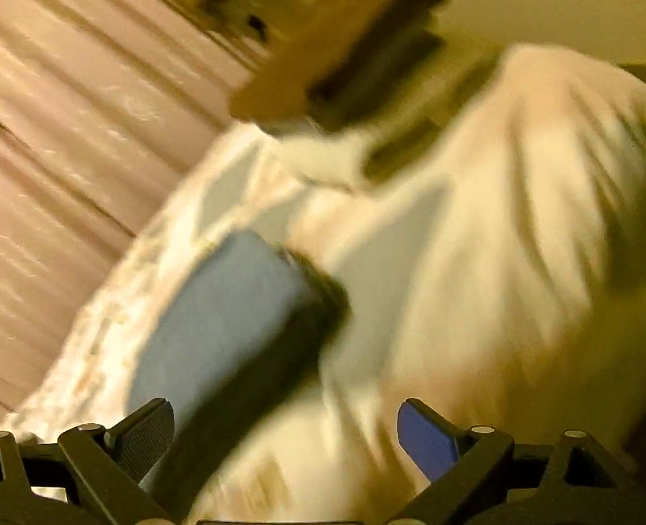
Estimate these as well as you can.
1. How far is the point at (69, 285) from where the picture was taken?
193 centimeters
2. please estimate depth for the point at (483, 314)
22 centimeters
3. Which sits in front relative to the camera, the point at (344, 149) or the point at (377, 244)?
the point at (377, 244)
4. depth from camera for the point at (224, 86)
204 centimeters
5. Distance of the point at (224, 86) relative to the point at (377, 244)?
205 centimeters
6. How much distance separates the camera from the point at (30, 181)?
173 centimeters
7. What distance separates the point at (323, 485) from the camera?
21 centimeters
